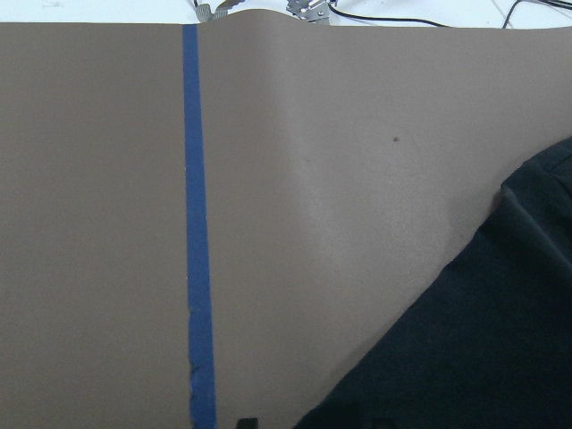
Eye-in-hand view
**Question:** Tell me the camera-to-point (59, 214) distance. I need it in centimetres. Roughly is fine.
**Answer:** 20

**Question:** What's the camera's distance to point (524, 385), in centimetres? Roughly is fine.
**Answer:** 18

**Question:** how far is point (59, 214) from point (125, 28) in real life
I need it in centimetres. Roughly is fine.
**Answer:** 15

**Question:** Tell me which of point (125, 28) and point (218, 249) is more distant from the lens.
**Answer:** point (125, 28)

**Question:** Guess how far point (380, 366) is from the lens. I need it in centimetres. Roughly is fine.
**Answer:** 18

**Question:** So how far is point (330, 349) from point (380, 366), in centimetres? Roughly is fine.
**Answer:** 2

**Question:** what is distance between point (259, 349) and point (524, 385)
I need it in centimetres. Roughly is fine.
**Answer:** 11

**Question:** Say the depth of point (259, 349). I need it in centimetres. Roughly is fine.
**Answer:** 18

